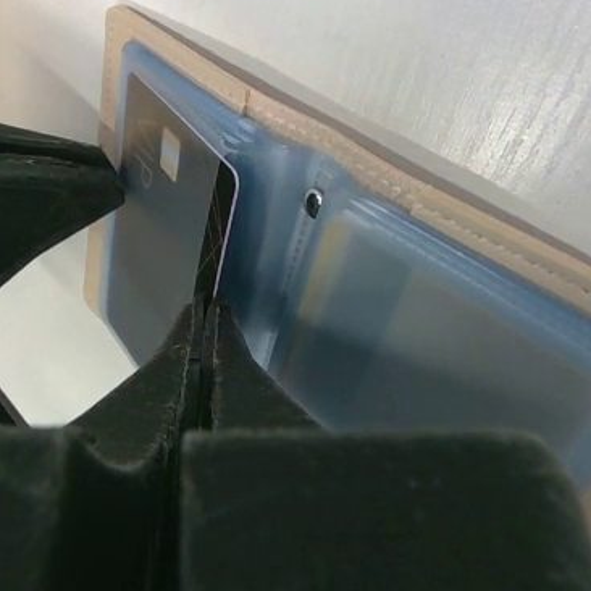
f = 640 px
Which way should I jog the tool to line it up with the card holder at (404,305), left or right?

Right.

